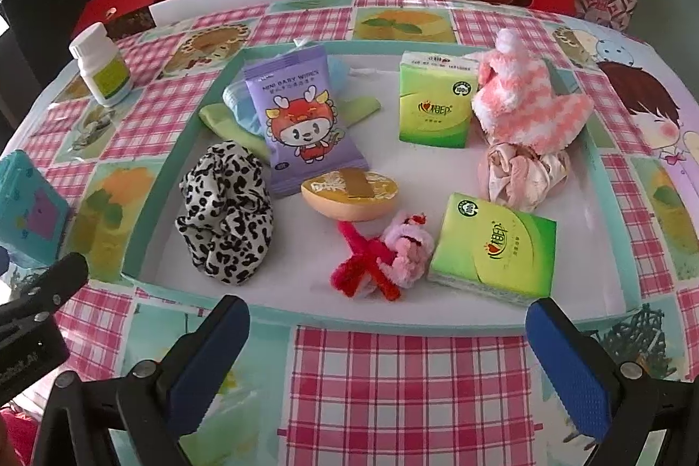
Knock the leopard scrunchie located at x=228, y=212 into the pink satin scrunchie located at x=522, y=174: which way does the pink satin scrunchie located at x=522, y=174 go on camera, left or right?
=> Right.
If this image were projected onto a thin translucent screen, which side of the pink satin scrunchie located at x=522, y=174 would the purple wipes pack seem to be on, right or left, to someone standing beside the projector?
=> Left.
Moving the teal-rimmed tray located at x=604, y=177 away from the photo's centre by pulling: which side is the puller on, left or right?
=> Right.
